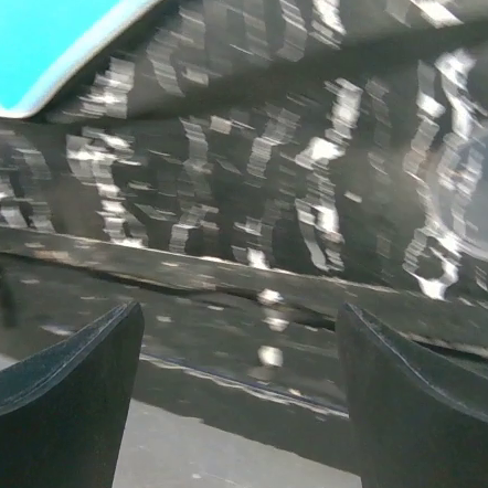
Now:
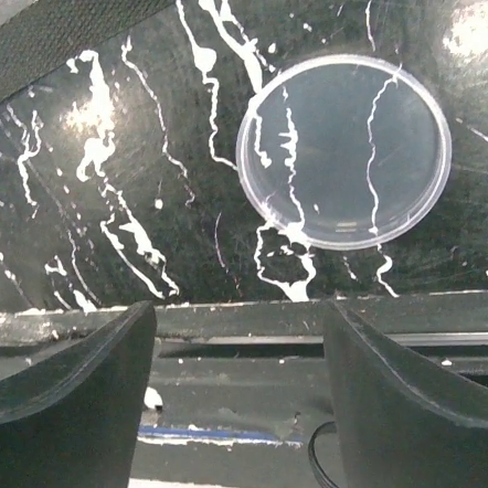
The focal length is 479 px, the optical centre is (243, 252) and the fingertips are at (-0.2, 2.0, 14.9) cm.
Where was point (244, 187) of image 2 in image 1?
[425, 200]
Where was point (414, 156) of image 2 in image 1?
out of view
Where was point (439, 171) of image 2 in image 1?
out of view
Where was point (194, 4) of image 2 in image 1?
[434, 69]
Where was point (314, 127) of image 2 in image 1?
out of view
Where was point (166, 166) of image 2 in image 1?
[371, 171]
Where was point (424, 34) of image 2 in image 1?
out of view
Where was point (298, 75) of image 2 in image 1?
out of view
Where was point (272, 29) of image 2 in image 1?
out of view
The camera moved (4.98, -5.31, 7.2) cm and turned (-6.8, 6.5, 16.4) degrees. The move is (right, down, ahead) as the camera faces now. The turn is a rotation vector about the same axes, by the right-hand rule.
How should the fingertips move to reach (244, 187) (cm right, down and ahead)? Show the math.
Same point in image 1: (425, 200)
Lens distortion: small
Corrected for the turn = (425, 200) rotated by (6.8, -6.5, -16.4) degrees = (340, 103)
Parallax in x = 340 − 244 = 96 px
Pixels from centre = 340 − 243 = 97 px
Depth = (focal length × move right − pixels from centre × move ahead) / parallax = (479 × 4.98 − 97 × 7.2) / 96 = (2385.42 − 698.4) / 96 = 1687.02 / 96 = 17.6 cm
Right of the camera = (x − centre x) × depth / focal length = (244 − 243) × 17.6 / 479 = 0.0 cm
Down from the camera = (y − centre y) × depth / focal length = (187 − 252) × 17.6 / 479 = -2.4 cm
Offset = (right, down, depth) − fingertips = (0.0, -2.4, 17.6) − (-0.2, 2.0, 14.9) = (0.2, -4.4, 2.7) cm
Between the fingers? no
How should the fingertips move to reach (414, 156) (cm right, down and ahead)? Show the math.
Same point in image 1: out of view, so can't triangulate
Depth ≈ 15.3 cm
Right of the camera = (x − centre x) × depth / focal length = (414 − 243) × 15.3 / 479 = 5.5 cm
Down from the camera = (y − centre y) × depth / focal length = (156 − 252) × 15.3 / 479 = -3.1 cm
Offset = (right, down, depth) − fingertips = (5.5, -3.1, 15.3) − (-0.2, 2.0, 14.9) = (5.7, -5.1, 0.4) cm
Between the fingers? no
